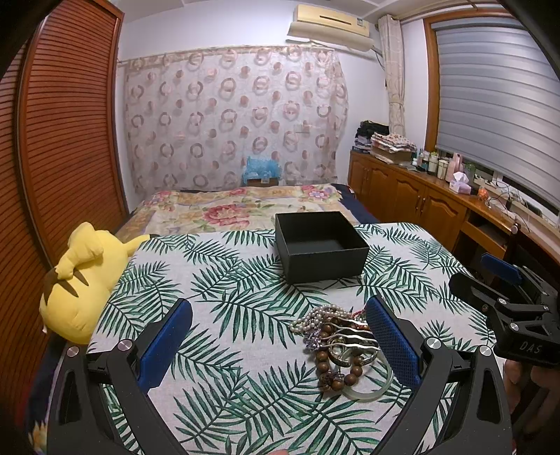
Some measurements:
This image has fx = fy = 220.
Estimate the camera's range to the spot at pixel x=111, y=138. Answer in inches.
34.6 inches
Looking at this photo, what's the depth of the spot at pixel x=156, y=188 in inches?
77.4 inches
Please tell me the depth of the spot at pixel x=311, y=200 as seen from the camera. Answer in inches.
55.2 inches
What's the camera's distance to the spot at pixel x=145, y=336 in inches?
2.7 inches
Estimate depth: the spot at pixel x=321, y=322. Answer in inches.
9.4 inches
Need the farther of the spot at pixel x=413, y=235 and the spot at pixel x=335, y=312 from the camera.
The spot at pixel x=413, y=235
